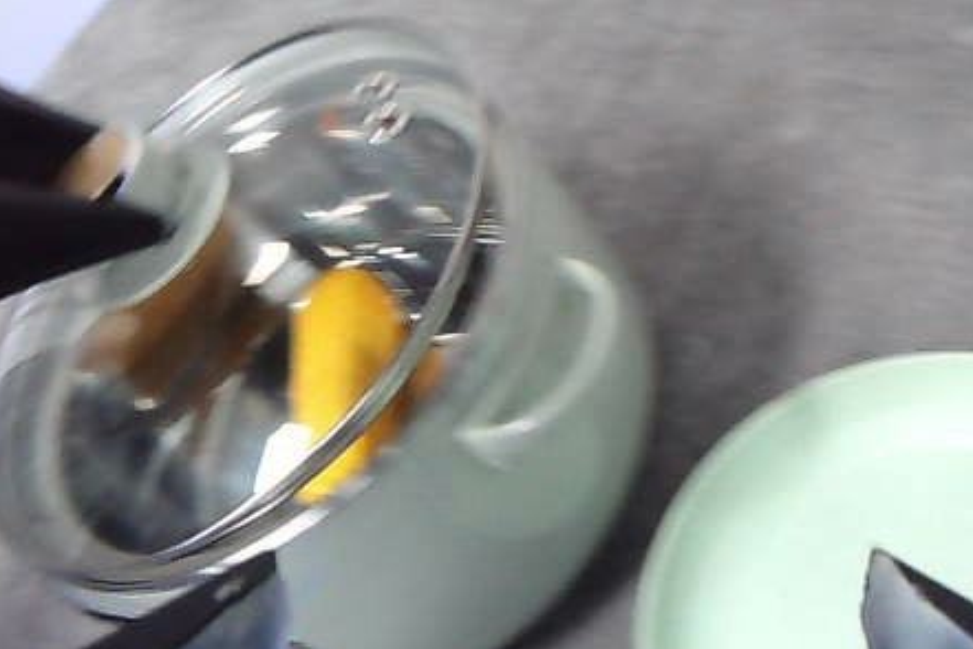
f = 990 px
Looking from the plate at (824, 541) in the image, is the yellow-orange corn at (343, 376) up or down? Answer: Up.
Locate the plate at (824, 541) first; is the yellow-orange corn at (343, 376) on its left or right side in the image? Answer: Left.
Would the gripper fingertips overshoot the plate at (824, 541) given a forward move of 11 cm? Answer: No.
